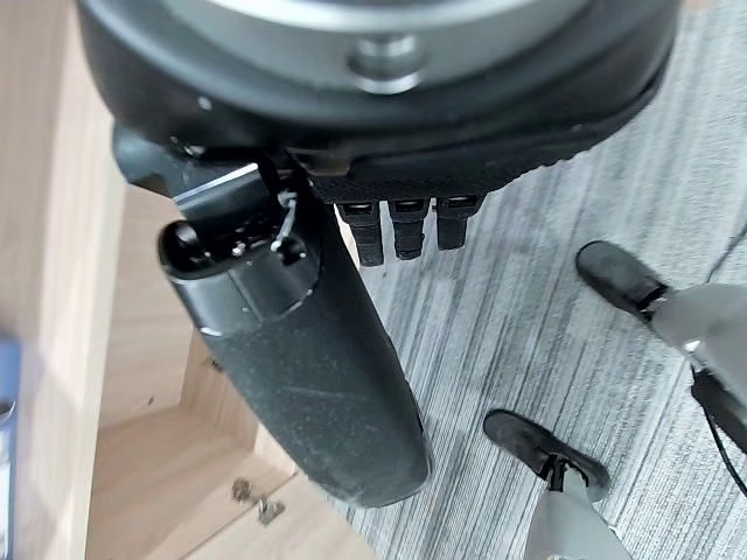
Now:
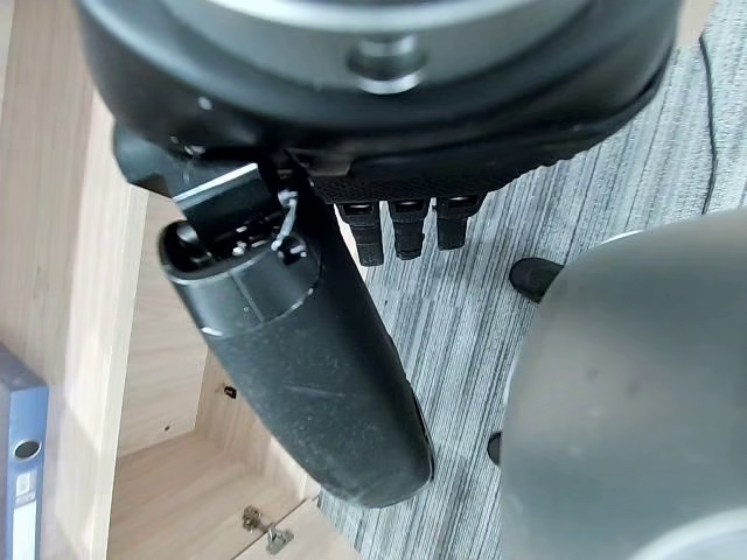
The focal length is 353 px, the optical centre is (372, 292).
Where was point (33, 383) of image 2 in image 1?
[3, 338]
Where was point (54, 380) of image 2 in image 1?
[28, 336]
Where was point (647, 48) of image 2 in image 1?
on the gripper
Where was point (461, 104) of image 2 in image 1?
on the gripper
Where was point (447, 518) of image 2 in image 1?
[442, 492]
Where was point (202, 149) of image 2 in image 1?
on the gripper
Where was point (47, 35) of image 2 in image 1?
out of view
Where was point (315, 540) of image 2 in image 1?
[307, 514]
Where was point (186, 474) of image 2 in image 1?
[172, 446]
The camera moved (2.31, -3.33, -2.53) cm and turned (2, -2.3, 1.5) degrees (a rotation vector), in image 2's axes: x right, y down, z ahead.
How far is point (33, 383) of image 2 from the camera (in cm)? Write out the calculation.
Match in image 1: (3, 338)
Lens distortion: small
Corrected for the turn = (3, 338) rotated by (-2, 2.3, -1.5) degrees = (31, 358)
Parallax in y = 358 - 383 = -25 px
Pixels from centre = 358 - 292 = 66 px
Depth = (focal length · move down - pixels from centre · move ahead) / parallax = (353 · (-3.33) - 66 · (-2.53)) / (-25) = (-1175.49 - (-166.98)) / (-25) = -1008.51 / (-25) = 40.3 cm
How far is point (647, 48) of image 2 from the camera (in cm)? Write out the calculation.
Match in image 1: it moves with the camera, so can't triangulate
Estimated depth ≈ 4.7 cm
